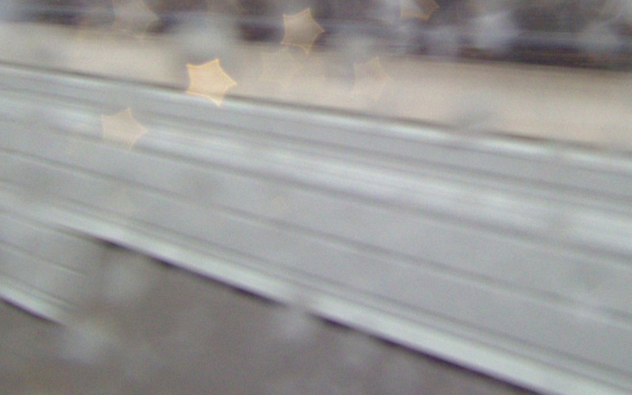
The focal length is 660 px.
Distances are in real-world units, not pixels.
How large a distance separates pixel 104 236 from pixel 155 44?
37.2ft

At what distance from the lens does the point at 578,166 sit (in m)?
2.07

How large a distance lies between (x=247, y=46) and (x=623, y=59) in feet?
22.7

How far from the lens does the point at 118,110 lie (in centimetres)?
341

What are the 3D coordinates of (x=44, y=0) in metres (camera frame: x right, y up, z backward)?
(-1.61, 1.13, -4.06)

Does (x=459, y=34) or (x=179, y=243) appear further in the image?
(x=179, y=243)

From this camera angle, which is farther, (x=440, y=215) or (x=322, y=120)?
(x=322, y=120)

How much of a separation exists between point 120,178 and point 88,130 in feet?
1.24

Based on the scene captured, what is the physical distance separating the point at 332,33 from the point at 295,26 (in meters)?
0.88

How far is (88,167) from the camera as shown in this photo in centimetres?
348

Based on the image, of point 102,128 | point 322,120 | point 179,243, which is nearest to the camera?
point 322,120

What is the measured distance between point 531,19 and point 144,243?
200cm

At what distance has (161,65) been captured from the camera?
13.9 metres

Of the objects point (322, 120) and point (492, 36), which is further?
point (322, 120)

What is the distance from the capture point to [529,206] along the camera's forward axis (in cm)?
214

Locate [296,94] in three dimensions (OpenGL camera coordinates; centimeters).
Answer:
(-33, 178, -1175)

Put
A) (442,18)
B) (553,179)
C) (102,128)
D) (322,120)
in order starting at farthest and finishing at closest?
1. (102,128)
2. (322,120)
3. (442,18)
4. (553,179)

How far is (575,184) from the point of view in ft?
6.80

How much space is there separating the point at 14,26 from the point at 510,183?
3.21m

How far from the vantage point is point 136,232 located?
3.27 meters

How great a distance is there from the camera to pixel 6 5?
4.30m

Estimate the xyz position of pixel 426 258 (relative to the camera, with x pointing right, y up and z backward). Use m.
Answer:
(0.40, -0.21, -2.33)

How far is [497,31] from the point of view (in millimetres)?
2337
